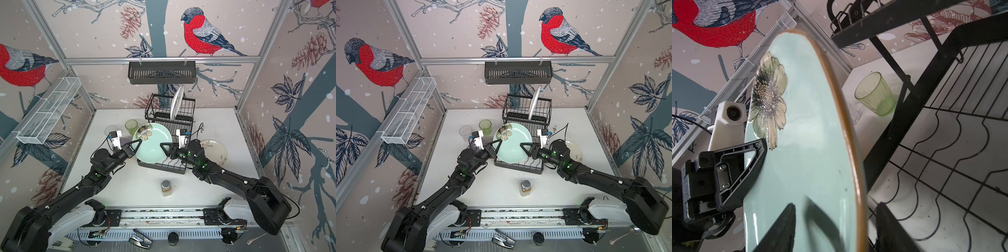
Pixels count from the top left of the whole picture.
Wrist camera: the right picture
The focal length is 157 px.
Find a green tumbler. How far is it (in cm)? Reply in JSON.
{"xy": [875, 94], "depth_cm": 37.3}
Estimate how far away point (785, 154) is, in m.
0.13
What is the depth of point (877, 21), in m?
0.13
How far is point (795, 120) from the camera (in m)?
0.12
